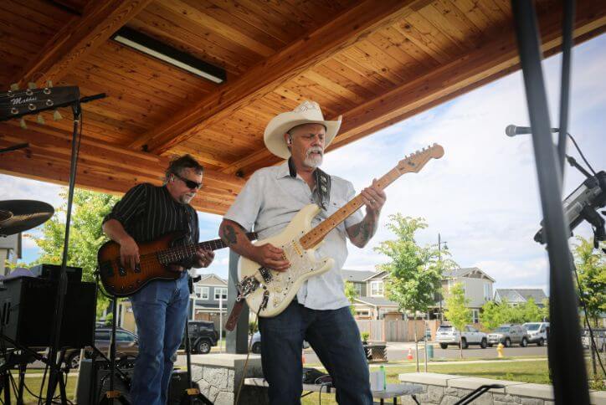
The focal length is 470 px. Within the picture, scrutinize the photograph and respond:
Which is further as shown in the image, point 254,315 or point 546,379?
point 546,379

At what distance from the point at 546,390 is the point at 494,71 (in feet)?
9.82

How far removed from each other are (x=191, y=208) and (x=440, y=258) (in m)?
14.0

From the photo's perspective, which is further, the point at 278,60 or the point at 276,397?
the point at 278,60

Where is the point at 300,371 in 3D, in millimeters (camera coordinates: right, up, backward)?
(-14, -812, -2242)

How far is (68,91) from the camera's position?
3.36m

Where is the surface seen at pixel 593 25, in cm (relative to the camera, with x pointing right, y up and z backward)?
(243, 148, -389)

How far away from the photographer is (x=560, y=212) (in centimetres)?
46

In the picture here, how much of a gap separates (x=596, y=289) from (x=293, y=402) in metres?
14.3

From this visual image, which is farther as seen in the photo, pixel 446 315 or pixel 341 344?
pixel 446 315

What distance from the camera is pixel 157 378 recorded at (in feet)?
9.98

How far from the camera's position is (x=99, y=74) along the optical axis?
5.30 metres

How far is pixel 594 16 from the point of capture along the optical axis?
12.5 ft

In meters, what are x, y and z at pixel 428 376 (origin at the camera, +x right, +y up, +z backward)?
(1.36, -1.89, -5.04)

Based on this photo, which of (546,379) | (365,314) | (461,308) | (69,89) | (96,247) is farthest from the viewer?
(365,314)

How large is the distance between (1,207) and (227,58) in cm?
273

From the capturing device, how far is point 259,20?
4398mm

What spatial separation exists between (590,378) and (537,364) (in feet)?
55.3

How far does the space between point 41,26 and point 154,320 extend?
10.5ft

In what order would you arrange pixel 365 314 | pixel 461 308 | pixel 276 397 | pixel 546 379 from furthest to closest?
1. pixel 365 314
2. pixel 461 308
3. pixel 546 379
4. pixel 276 397

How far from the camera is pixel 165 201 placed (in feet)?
11.9

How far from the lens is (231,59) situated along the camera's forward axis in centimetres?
506

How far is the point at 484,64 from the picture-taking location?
4.57 metres
